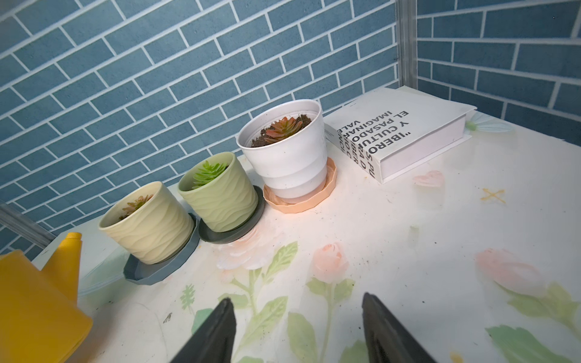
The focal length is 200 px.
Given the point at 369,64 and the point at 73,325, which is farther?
the point at 369,64

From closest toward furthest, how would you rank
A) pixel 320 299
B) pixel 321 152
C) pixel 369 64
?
pixel 320 299 → pixel 321 152 → pixel 369 64

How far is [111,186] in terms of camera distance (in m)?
0.641

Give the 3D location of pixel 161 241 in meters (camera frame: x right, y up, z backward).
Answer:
(-0.218, -0.083, -0.337)

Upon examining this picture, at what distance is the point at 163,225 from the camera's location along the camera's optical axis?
0.334 meters

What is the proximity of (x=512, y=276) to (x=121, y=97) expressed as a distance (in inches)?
30.46

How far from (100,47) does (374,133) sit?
0.622 meters

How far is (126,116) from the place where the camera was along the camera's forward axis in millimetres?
545

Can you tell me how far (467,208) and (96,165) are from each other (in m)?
0.865

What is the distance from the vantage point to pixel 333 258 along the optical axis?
0.253m

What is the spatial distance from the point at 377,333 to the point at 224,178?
0.906 ft

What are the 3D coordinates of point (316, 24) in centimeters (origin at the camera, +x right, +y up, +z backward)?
(5.7, 36.8, -49.1)

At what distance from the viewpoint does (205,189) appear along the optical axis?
0.300 m

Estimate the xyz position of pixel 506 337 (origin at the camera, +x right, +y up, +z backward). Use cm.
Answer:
(16.3, -10.6, -15.5)

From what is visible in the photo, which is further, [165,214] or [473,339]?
[165,214]

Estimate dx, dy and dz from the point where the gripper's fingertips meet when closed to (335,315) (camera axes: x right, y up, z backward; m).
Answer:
(0.042, -0.069, -0.112)

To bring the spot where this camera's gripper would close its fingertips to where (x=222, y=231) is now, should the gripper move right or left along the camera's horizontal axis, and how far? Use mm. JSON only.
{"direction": "left", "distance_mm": 123}

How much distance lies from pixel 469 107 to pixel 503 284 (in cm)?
24.2

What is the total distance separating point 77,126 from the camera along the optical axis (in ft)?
1.754

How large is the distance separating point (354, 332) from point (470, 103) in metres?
0.494

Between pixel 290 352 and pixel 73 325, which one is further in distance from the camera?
pixel 73 325

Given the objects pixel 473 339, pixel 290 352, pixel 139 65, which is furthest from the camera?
pixel 139 65

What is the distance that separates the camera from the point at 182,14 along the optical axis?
44.7cm

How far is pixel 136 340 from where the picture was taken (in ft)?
0.871

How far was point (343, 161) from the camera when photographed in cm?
39.5

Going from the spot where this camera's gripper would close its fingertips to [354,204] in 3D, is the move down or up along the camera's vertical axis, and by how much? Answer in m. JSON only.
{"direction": "up", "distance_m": 0.028}

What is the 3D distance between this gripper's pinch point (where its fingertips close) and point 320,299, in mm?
145
